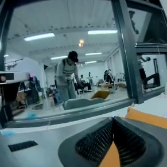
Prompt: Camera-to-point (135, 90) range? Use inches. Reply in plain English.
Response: 34.8 in, roughly.

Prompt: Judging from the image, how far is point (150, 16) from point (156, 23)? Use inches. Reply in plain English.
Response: Around 6.7 in.

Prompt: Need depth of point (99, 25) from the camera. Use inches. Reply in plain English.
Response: Approximately 125.5 in.

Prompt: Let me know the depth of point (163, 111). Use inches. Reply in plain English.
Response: Roughly 22.8 in from the viewpoint.

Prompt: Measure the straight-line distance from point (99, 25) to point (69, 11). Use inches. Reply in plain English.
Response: Estimated: 57.7 in.

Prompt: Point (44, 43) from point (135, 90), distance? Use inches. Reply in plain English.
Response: Looks like 199.2 in.

